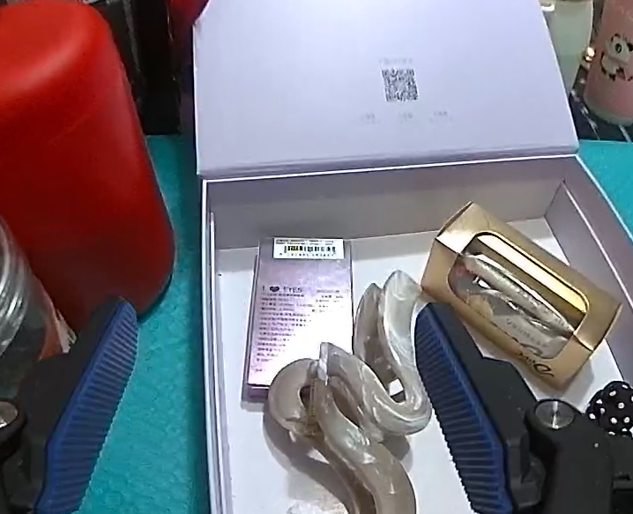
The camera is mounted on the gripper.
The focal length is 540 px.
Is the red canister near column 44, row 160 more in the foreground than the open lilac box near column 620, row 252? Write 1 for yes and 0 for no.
1

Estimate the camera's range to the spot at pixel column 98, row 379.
9.2 centimeters

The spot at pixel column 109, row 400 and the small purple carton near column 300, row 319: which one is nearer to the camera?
The spot at pixel column 109, row 400

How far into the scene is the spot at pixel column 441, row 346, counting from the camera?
10.8 centimeters

